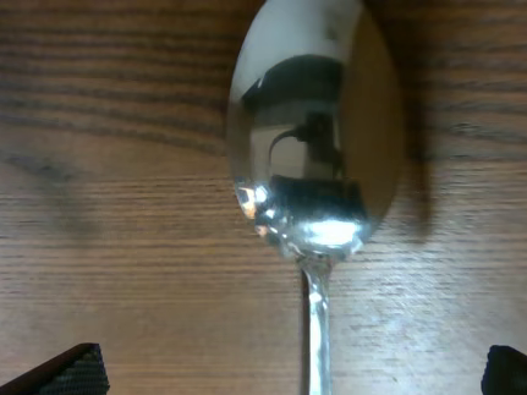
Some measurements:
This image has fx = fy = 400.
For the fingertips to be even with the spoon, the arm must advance 15 millimetres.
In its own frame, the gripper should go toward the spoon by 6 millimetres to the right and 53 millimetres up.
